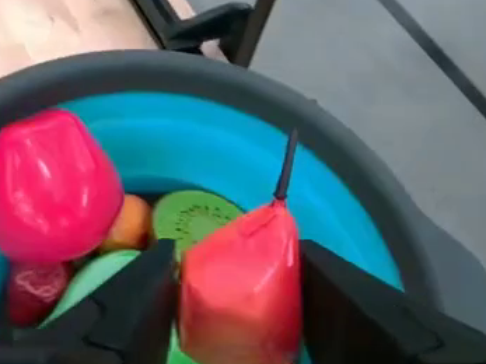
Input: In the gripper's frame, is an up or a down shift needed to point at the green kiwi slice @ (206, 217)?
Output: Down
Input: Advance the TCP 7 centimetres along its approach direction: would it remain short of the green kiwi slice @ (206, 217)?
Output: Yes
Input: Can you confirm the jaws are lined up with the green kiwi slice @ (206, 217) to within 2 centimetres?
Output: No
